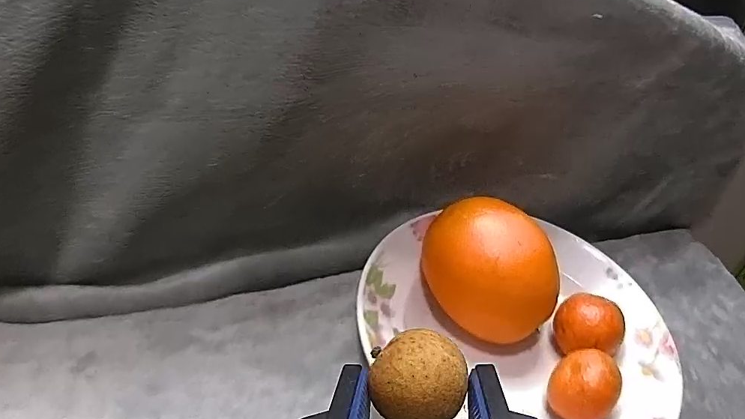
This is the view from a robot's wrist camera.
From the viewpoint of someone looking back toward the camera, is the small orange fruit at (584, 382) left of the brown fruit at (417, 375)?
Yes
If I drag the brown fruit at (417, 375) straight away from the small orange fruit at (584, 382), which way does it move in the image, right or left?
Left
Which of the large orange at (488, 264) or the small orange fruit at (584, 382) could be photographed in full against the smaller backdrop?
The small orange fruit
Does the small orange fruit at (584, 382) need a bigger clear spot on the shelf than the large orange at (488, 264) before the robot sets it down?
No
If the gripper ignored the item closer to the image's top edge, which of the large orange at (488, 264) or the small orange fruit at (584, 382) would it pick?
The small orange fruit
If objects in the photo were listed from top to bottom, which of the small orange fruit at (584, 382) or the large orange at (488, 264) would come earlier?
The large orange
